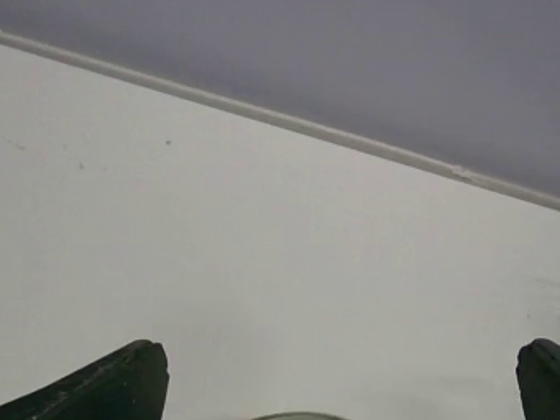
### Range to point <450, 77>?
The camera is 71.4 centimetres from point <450, 77>.

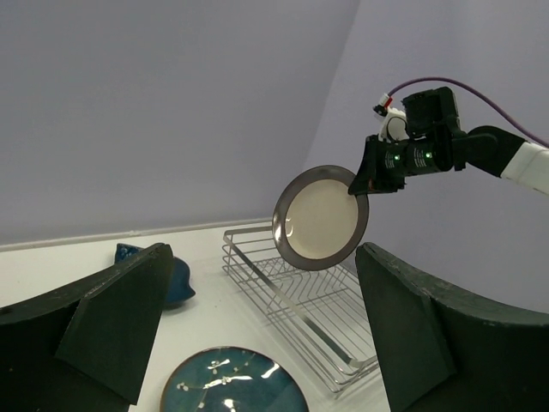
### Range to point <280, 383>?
The camera is 52.9 centimetres from point <280, 383>.

